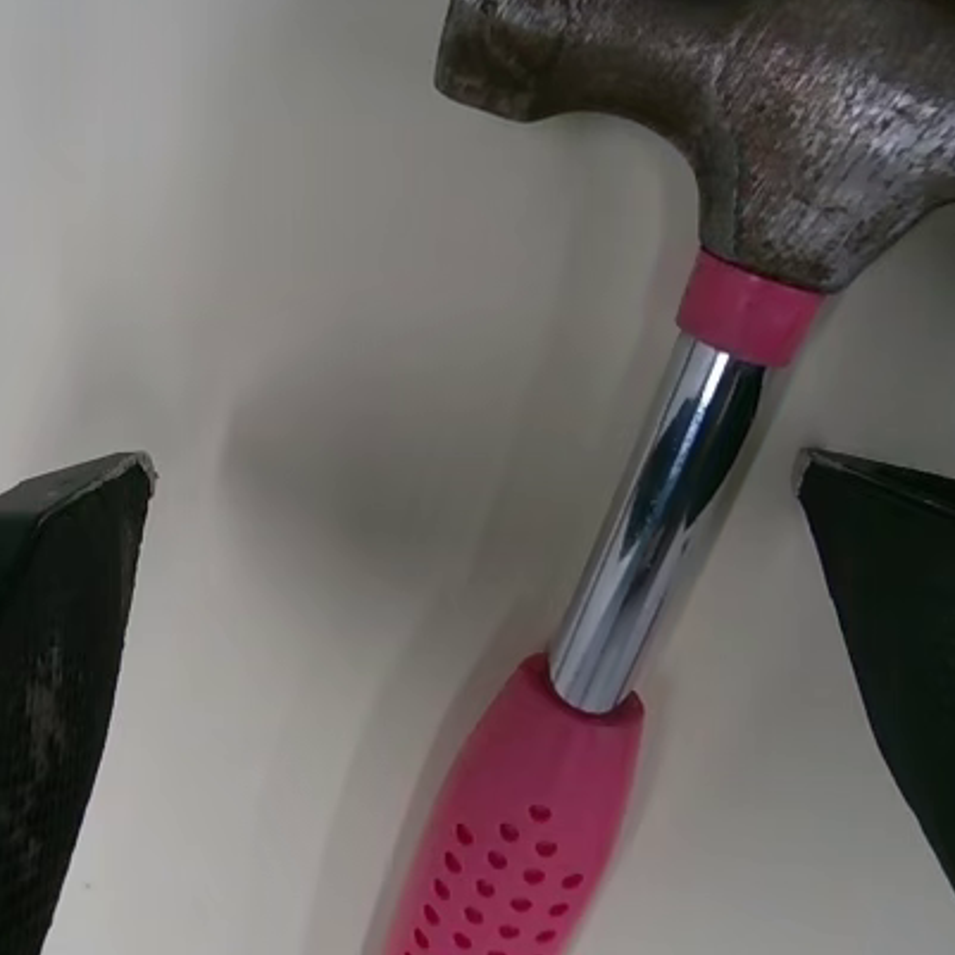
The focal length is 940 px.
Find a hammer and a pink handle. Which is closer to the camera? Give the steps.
Hammer: pixel (837, 101), depth ~ 7.3 cm
Pink handle: pixel (520, 837), depth ~ 10.6 cm
Depths: 7.3 < 10.6
Closer: hammer
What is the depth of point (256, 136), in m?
0.099
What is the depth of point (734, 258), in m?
0.080
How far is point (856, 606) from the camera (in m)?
0.087
